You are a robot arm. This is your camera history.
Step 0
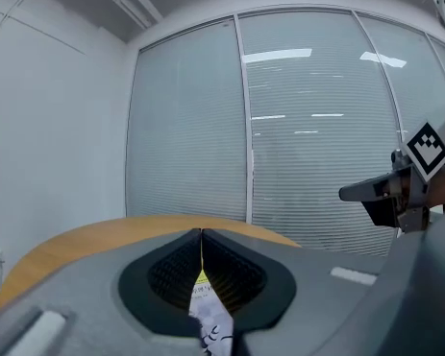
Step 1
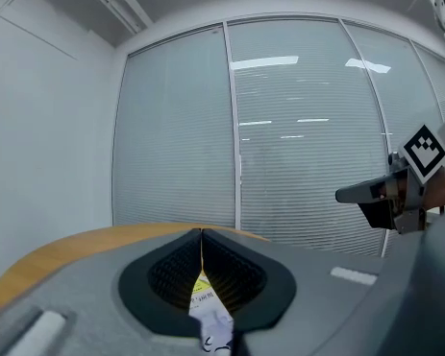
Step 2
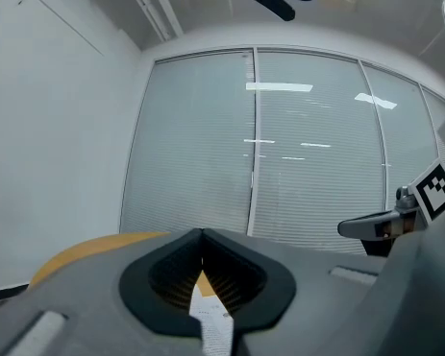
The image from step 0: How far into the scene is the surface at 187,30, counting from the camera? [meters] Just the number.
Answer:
0.964
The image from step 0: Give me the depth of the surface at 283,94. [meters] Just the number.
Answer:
0.832
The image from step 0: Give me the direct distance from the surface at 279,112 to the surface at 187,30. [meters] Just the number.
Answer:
1.244
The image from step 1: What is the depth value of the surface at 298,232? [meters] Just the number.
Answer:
0.865
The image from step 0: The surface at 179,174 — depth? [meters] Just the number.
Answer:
1.040
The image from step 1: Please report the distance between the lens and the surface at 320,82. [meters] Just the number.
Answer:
0.812
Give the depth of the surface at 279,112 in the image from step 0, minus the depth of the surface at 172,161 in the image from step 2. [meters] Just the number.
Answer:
-0.255
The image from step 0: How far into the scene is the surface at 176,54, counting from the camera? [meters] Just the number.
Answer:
1.011
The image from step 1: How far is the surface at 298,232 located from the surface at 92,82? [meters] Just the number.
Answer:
2.208
